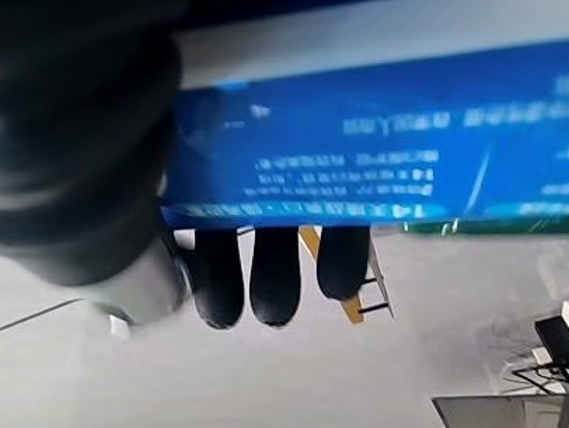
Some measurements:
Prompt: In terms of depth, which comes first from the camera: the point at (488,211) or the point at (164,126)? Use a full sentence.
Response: Of the point at (488,211) and the point at (164,126), the shallower in depth is the point at (164,126).

